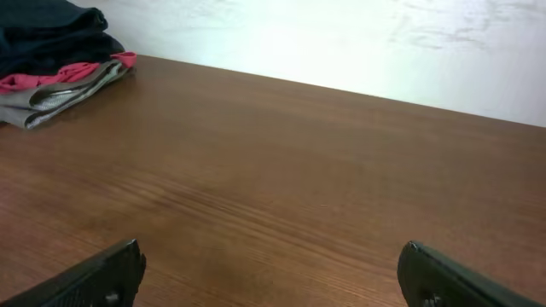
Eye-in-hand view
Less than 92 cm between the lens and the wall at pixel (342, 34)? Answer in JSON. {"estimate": true}
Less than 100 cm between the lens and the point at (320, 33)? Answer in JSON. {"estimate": true}
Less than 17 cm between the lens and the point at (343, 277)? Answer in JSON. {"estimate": false}
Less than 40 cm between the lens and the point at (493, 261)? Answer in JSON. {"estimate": true}
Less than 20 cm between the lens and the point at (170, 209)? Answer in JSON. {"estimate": false}
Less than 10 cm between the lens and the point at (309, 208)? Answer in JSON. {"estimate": false}
